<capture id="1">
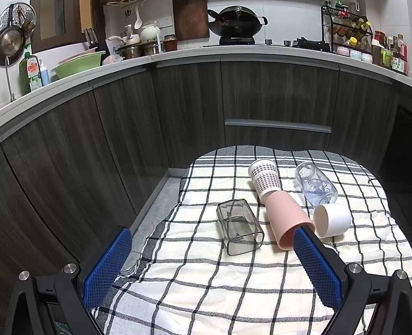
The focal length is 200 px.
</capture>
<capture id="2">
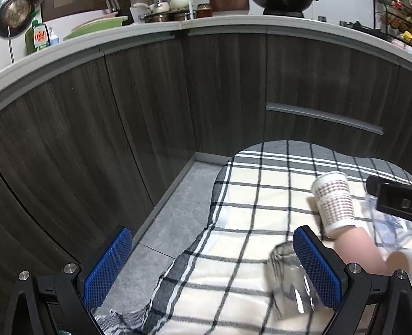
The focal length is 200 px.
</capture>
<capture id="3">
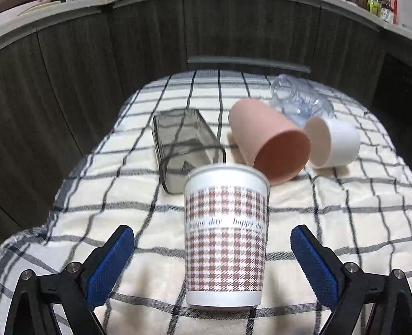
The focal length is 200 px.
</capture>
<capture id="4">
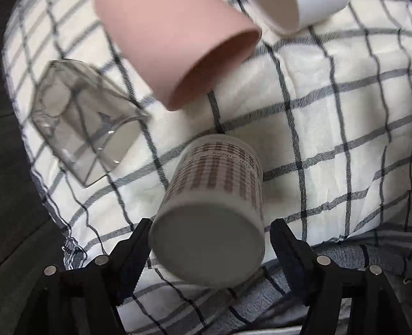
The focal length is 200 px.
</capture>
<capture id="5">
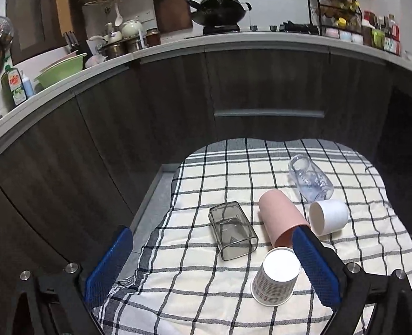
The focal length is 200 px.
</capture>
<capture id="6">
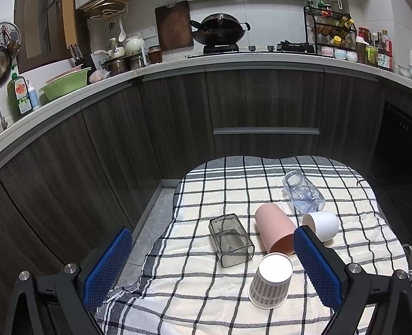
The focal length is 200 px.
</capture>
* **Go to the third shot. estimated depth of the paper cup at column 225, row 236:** 113 mm
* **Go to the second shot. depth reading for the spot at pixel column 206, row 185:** 1072 mm
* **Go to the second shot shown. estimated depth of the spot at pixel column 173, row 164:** 958 mm
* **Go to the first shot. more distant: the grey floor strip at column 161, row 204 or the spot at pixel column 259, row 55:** the grey floor strip at column 161, row 204
